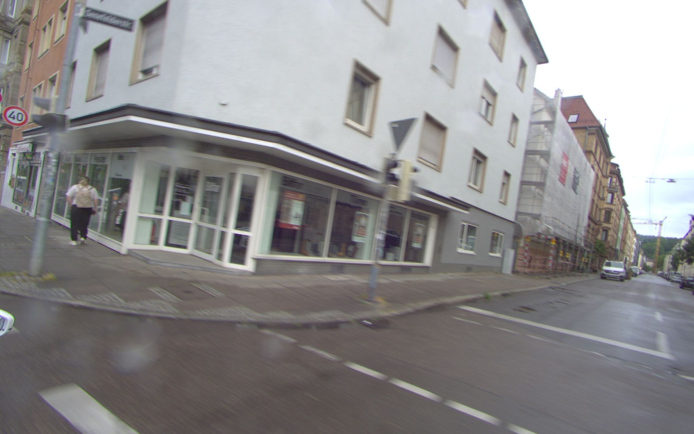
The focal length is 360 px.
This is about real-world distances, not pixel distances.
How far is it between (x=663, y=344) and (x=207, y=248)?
35.8 feet

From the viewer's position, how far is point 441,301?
28.7 feet

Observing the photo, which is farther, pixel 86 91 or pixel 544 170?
pixel 544 170

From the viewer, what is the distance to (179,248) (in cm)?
964

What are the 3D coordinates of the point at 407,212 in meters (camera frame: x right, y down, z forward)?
(2.04, -0.48, 12.29)

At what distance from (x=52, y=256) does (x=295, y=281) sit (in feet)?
15.9

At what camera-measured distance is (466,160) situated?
15.6 meters

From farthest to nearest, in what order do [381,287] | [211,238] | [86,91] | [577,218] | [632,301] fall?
[577,218] → [632,301] → [86,91] → [211,238] → [381,287]

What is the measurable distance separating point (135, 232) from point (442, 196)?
10737 mm

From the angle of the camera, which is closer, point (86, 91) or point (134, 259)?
point (134, 259)

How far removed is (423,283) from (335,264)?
3018 millimetres

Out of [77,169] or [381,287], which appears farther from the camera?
[77,169]

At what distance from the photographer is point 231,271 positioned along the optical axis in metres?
7.67

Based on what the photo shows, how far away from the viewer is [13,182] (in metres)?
19.8

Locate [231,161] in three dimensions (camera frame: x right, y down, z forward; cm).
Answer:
(-249, -133, 759)

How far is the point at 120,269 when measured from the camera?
6.89 meters

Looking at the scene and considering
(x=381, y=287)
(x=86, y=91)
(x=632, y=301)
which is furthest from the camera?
(x=632, y=301)

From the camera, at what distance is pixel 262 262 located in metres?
8.04

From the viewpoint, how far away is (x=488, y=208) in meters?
18.3

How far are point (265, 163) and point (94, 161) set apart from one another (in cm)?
605

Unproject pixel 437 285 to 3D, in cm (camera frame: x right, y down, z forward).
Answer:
(280, 178, 1119)

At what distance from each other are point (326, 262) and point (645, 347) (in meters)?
7.10

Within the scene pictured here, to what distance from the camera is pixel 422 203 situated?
13015 mm
